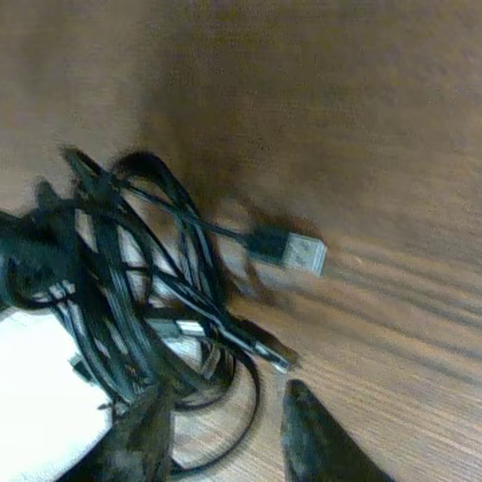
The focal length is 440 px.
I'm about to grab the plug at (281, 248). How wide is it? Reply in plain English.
The plug at (281, 248) is roughly 14 millimeters across.
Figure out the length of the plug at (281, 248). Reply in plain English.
Lengthwise, the plug at (281, 248) comes in at around 33 millimeters.
